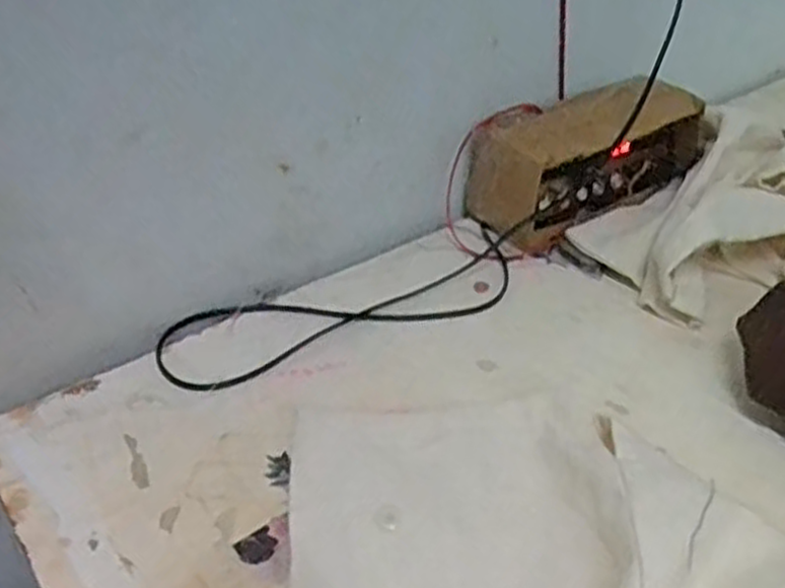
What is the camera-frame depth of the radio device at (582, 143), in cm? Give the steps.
Opposite edges: (465, 212), (691, 93)
Real size across the view ≈ 20.1 cm
Size in the image = sqrt((691 - 465)^2 + (212 - 93)^2) = 255 px
Focal length ≈ 820 px
Distance from the camera = focal length * real size / size in the image = 820 * 20.1 / 255 = 64.6 cm
